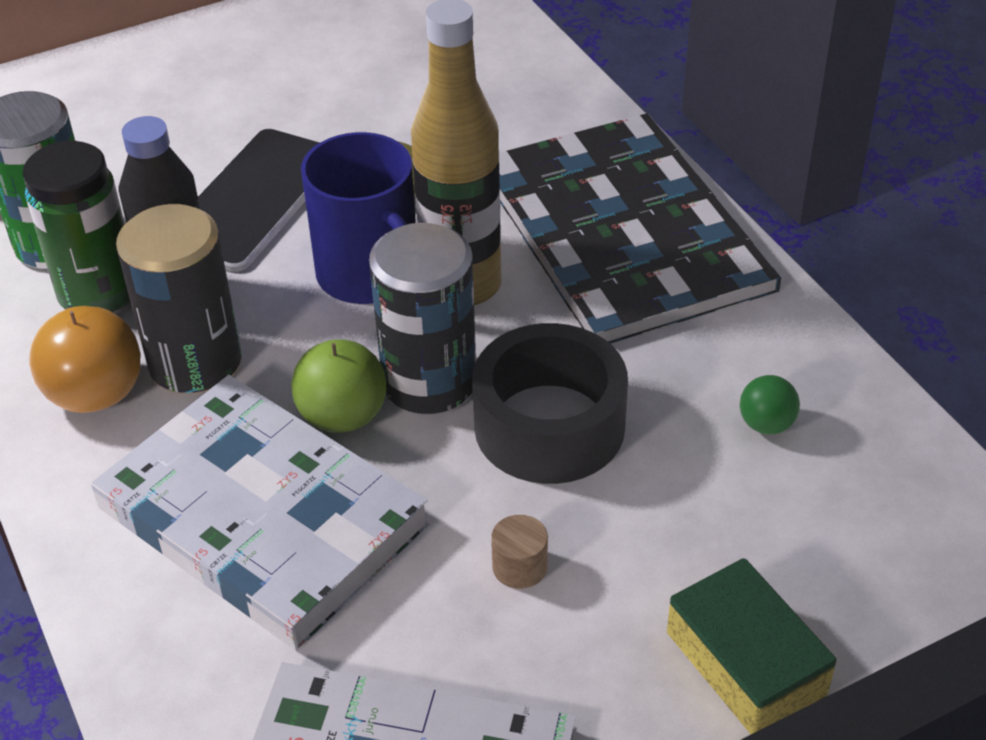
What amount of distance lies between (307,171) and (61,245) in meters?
0.179

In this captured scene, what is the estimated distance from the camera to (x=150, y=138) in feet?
3.333

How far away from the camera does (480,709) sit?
2.852 feet

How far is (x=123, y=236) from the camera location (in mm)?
996

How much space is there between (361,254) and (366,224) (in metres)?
0.027

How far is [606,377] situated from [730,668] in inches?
9.06

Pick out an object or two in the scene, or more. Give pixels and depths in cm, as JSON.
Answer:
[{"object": "can", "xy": [425, 316], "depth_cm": 97.5}, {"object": "phone", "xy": [256, 194], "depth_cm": 120.4}]

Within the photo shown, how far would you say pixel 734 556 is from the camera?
957 millimetres

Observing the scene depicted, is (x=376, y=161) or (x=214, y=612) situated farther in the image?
(x=376, y=161)

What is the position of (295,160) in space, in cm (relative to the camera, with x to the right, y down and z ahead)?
(-15.9, -16.9, 123.3)

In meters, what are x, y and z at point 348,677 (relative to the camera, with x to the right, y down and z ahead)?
(-0.084, 0.178, 0.886)

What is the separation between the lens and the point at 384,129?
4.178ft

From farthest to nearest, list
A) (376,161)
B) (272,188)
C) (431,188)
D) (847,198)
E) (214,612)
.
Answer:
1. (847,198)
2. (272,188)
3. (376,161)
4. (431,188)
5. (214,612)

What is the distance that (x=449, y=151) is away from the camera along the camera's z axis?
102.1 centimetres

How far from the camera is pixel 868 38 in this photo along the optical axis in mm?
2033

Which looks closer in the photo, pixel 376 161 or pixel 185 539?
pixel 185 539

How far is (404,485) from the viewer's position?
0.970 metres

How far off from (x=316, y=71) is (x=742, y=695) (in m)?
0.714
